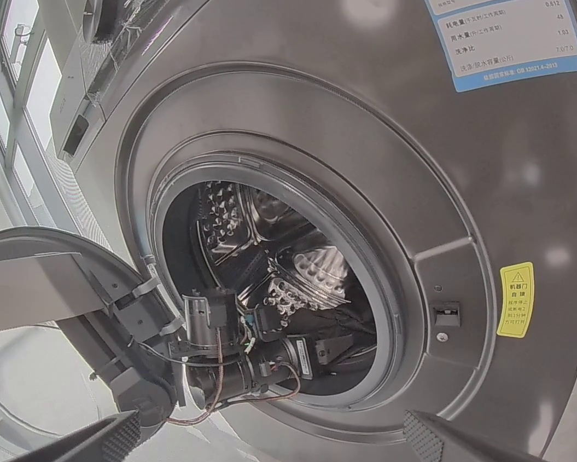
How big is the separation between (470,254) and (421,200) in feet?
0.14

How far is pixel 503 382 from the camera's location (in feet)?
0.54

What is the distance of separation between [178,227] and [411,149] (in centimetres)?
28.7

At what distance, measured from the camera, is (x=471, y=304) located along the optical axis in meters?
0.16

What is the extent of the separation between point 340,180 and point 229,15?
12.9 centimetres

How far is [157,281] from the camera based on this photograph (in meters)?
0.40

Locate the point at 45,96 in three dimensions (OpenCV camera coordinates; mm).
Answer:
(-1728, -1051, 1573)

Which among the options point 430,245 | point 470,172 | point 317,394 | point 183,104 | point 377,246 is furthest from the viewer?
point 317,394

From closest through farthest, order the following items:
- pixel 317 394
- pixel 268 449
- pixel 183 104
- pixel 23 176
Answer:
pixel 183 104, pixel 317 394, pixel 268 449, pixel 23 176

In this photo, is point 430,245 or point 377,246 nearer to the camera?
point 430,245

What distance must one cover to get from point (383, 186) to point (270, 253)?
0.51m

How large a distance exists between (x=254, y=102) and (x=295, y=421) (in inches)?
16.30

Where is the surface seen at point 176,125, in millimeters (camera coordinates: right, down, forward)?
(-97, -95, 237)

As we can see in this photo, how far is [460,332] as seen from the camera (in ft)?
0.57

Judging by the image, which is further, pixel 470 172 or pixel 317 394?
pixel 317 394

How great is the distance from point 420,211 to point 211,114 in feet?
0.54

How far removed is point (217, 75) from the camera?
18.8 cm

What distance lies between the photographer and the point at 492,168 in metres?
0.13

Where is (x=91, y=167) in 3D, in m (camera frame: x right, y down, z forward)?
(-0.275, -0.098, 0.348)

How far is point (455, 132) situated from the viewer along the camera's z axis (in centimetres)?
13.0

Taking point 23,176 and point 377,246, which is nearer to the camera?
point 377,246

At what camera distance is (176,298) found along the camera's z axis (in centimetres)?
38.9

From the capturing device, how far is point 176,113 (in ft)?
0.75
